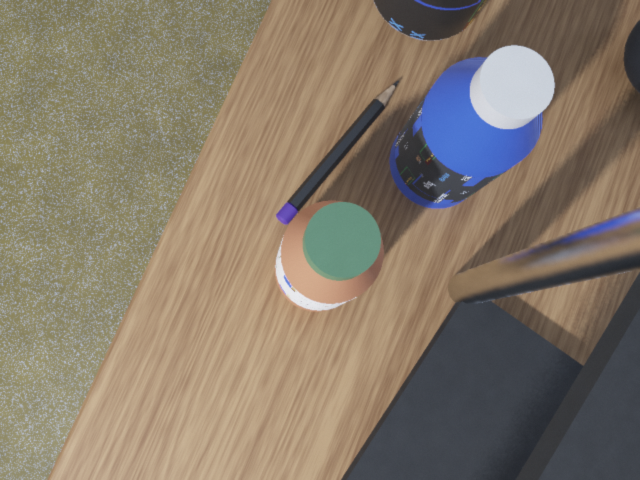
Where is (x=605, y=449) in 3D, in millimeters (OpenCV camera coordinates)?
(72, 53, 184)

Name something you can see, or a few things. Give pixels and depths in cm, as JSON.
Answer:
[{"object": "bottle", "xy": [472, 126], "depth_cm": 30.1}]

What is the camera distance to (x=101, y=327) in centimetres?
116.6

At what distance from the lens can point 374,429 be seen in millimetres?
377

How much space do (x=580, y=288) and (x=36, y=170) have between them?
100.7 cm

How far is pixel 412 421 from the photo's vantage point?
0.37 metres

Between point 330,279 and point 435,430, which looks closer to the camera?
point 330,279

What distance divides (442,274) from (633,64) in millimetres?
154

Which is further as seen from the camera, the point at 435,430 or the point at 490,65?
the point at 435,430

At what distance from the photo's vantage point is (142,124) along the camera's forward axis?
48.14 inches

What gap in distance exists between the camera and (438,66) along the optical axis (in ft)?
1.36

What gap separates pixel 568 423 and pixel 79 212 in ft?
3.63

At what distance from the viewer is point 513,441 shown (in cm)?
37.4

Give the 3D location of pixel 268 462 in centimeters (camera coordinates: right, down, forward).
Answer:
(-2.6, 11.4, 37.2)

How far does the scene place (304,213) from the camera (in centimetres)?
31.2

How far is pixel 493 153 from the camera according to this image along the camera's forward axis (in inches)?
12.14

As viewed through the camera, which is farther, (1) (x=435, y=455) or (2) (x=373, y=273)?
(1) (x=435, y=455)

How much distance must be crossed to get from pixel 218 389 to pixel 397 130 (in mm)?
171
